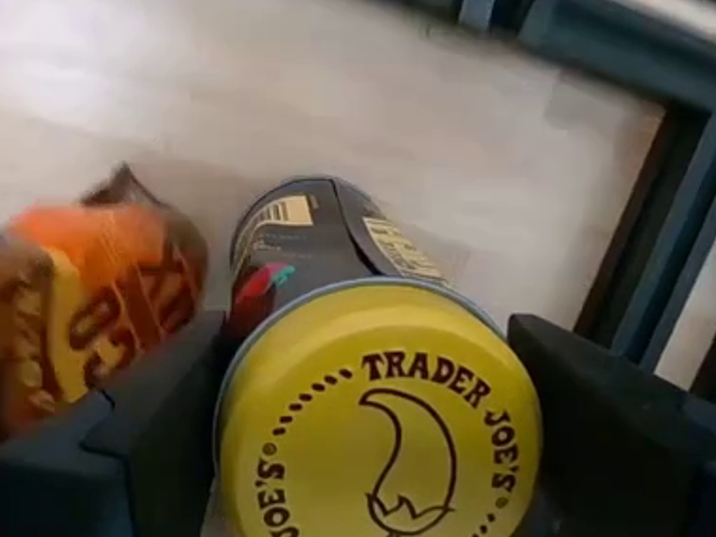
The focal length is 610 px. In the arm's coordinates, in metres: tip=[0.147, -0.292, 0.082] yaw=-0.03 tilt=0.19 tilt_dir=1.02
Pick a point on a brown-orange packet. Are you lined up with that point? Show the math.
Brown-orange packet: pixel (29, 332)
Spot straight below the gripper: (372, 332)
Offset right in the picture ≈ -0.054 m
Offset up in the picture ≈ 0.007 m
Picture right, in the arm's axes = (cos(yaw), sin(yaw)) = (cos(-0.03), sin(-0.03)) = (1.000, -0.030)
Picture up, in the arm's axes = (-sin(yaw), cos(yaw)) = (0.030, 1.000)
Move = offset right * picture right + offset up * picture up = -0.054 * (1.000, -0.030) + 0.007 * (0.030, 1.000) = (-0.054, 0.009) m
Target = tip + move = (0.147, -0.292) + (-0.054, 0.009) = (0.093, -0.283) m
Length of the move = sqrt((-0.054)^2 + 0.009^2) = 0.055 m
Lined up (within 0.02 m)? 0.055 >= 0.02, so no
